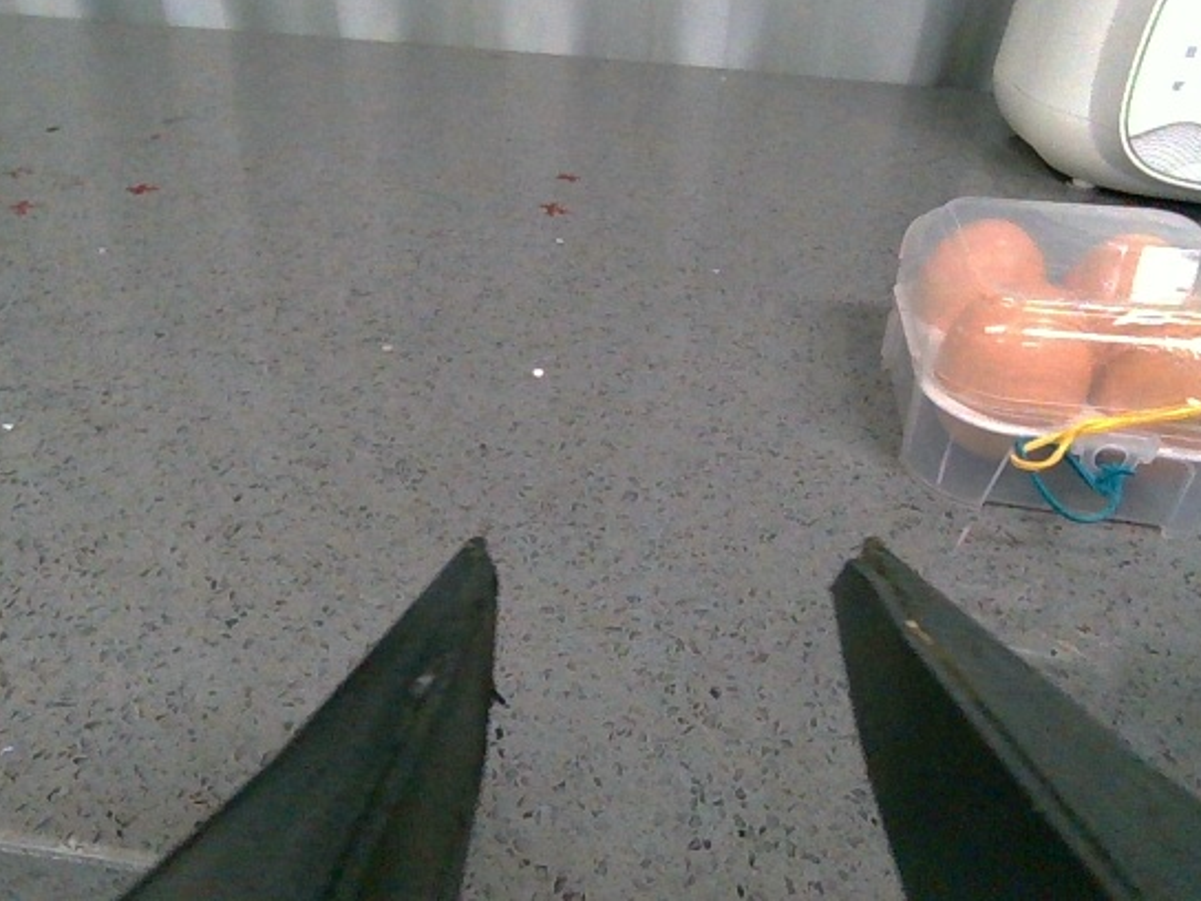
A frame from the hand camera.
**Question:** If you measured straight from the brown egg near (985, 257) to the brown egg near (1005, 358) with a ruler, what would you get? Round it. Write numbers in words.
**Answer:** Five centimetres.

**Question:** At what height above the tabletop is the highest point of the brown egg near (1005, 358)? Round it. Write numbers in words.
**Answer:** Six centimetres.

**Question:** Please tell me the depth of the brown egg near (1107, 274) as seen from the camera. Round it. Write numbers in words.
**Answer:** Twenty-nine centimetres.

